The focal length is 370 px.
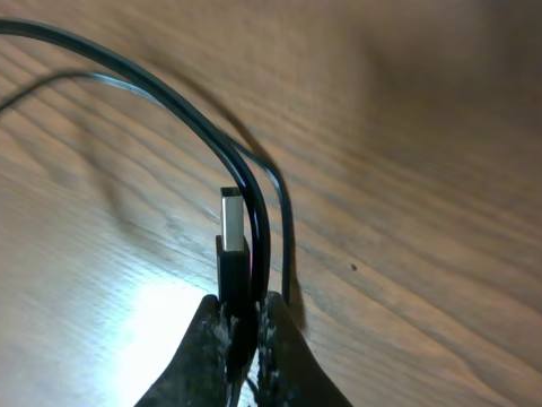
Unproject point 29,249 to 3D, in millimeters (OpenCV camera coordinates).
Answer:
(-152, 29, 216)

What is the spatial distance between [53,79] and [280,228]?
161mm

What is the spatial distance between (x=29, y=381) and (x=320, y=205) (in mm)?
217

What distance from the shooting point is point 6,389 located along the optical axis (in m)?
0.225

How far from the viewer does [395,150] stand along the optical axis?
0.196 meters

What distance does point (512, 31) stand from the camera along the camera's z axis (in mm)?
187

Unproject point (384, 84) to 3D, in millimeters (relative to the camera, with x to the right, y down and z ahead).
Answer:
(58, -61, 193)

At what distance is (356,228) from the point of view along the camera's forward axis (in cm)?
20.0

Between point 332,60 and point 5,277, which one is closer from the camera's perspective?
point 332,60

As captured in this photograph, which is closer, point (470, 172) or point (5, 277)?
point (470, 172)

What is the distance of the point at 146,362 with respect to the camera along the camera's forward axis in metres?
0.216

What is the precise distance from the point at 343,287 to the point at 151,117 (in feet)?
0.470

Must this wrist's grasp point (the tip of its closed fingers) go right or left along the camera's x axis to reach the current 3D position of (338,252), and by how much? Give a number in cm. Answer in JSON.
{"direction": "right", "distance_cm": 4.5}

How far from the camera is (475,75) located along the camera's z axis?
0.190 m

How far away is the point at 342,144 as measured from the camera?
0.197 m

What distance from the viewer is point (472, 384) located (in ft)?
0.665

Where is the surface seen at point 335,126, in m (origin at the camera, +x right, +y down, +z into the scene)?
(0.034, -0.041, 0.197)

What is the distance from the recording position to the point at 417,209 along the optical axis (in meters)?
0.197

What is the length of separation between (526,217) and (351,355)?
0.371 ft

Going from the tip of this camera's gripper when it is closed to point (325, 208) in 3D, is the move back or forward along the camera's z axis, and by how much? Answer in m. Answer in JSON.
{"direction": "forward", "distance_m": 0.106}

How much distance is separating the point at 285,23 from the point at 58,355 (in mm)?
241

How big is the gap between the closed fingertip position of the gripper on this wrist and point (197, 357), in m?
0.027

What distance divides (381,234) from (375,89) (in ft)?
0.247

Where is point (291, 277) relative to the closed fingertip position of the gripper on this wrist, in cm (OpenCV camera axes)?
(2.1, 0.6, 11.1)
